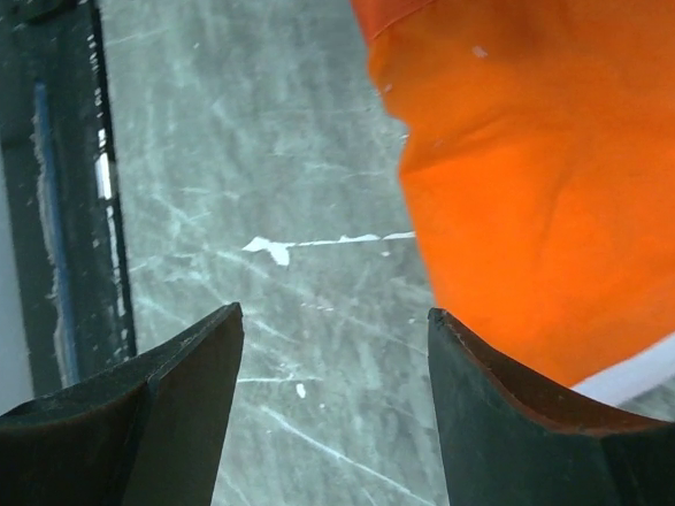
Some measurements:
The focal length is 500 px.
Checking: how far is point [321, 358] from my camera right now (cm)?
28.0 centimetres
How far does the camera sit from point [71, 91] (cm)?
35.8 centimetres
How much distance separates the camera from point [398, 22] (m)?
0.204 metres
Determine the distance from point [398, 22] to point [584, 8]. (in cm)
7.2 centimetres
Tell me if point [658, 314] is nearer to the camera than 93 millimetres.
No
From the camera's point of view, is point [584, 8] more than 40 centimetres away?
No
